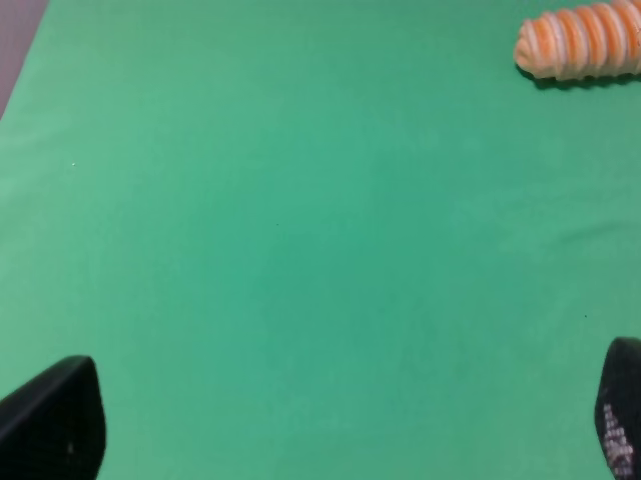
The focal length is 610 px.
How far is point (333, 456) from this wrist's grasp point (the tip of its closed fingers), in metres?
0.226

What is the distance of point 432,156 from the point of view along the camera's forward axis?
1.448ft

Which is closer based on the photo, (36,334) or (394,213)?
(36,334)

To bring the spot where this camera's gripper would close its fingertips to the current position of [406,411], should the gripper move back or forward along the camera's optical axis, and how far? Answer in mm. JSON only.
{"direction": "forward", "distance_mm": 222}

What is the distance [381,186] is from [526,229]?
0.102m

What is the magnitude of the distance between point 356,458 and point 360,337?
0.070 m

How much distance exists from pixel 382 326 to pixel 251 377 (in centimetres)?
8.4

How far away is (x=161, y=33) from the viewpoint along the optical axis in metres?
0.503

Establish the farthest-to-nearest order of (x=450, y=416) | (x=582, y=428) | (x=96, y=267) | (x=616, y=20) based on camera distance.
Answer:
(x=616, y=20), (x=96, y=267), (x=450, y=416), (x=582, y=428)

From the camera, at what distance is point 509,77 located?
0.483 meters

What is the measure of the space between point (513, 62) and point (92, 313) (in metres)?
0.368

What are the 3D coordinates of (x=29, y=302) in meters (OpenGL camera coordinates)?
(-0.182, -0.036, -0.377)

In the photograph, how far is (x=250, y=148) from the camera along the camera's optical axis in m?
0.443

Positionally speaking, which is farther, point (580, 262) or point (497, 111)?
point (497, 111)

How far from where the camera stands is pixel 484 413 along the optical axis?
0.346 metres

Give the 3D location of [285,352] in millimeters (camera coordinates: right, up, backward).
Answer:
(-24, -65, -363)

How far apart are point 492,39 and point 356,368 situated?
30.8 cm

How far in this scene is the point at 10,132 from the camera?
0.447 metres

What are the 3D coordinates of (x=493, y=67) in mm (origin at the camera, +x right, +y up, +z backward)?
(134, 141, -489)

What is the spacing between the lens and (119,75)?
1.570 ft

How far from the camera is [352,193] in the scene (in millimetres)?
423

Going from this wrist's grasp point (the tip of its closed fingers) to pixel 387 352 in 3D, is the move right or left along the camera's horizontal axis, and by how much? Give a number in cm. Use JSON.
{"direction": "right", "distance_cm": 3.3}

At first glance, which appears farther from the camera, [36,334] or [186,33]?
[186,33]

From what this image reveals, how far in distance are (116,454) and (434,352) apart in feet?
0.967

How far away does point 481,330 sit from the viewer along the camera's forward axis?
372mm

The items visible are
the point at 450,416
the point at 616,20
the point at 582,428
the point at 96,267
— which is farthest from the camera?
the point at 616,20

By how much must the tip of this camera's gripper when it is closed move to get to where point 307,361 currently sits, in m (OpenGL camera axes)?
(-0.014, -0.040, -0.236)
